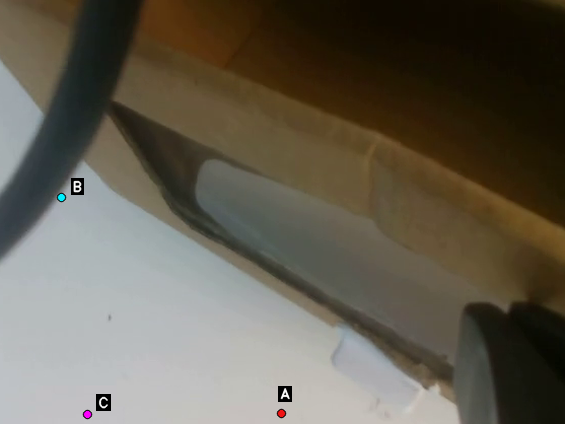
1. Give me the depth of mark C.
398 mm
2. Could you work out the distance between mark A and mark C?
128 mm
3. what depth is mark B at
482 mm
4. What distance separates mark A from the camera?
380 mm
